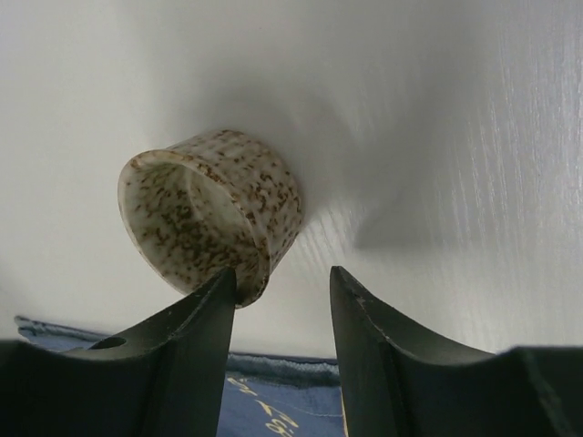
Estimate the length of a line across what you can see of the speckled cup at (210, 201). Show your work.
Physical size ≈ 7.2 cm
Opposite edges: (164, 279), (250, 135)
Apparent size = sqrt((250 - 164)^2 + (279 - 135)^2) = 168 px
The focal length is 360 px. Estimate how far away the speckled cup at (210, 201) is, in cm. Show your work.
Depth = focal length * physical size / apparent size = 360 * 7.2 / 168 = 15.4 cm
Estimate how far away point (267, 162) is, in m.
0.14
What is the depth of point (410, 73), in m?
0.11
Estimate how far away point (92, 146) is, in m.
0.20
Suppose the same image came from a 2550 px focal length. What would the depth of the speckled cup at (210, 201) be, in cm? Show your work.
Depth = focal length * physical size / apparent size = 2550 * 7.2 / 168 = 109.3 cm
